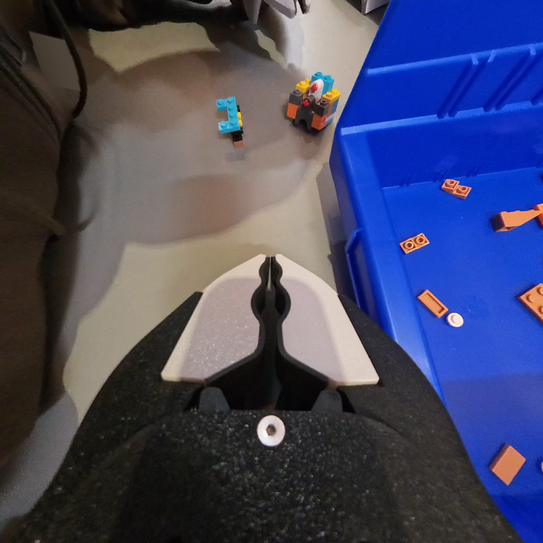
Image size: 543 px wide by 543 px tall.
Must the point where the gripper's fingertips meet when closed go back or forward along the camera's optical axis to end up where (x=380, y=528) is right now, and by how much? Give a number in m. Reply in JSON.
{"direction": "back", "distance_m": 0.106}

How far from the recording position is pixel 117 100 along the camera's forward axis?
0.225 metres

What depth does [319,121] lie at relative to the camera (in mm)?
179

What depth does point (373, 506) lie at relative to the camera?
0.133 feet

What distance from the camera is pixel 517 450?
0.381 ft

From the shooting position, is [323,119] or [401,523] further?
[323,119]

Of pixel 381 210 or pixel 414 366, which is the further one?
pixel 381 210

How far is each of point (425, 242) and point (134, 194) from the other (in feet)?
0.733

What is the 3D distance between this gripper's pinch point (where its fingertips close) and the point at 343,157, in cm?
6.9

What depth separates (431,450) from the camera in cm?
5.1

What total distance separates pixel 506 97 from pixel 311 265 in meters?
0.130

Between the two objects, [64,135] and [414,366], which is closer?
[414,366]

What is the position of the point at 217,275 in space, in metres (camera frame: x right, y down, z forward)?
(-0.038, 0.003, 0.162)

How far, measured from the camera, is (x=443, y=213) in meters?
0.158

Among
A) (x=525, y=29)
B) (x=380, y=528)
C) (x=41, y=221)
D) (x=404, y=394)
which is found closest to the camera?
(x=380, y=528)

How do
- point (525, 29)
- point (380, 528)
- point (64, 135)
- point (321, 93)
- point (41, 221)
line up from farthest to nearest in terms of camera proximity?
point (64, 135) → point (321, 93) → point (41, 221) → point (525, 29) → point (380, 528)

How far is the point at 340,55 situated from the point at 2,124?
261 mm

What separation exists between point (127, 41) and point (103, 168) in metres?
0.173

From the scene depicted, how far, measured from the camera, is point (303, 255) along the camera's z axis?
0.161m

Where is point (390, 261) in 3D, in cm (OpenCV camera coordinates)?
(5.4, -0.4, 10.2)

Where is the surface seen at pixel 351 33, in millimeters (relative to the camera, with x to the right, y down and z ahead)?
(79, -234, 225)

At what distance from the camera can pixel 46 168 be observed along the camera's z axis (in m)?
0.140

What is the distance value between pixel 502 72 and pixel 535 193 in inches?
3.86

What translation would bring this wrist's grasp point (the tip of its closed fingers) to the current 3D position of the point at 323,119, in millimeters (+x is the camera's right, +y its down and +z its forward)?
(42, -112, 36)

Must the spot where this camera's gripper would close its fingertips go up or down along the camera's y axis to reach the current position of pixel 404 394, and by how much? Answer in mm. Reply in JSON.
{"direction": "down", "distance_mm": 41}

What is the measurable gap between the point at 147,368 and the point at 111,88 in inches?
11.72

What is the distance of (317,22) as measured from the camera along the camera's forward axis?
23.4 centimetres
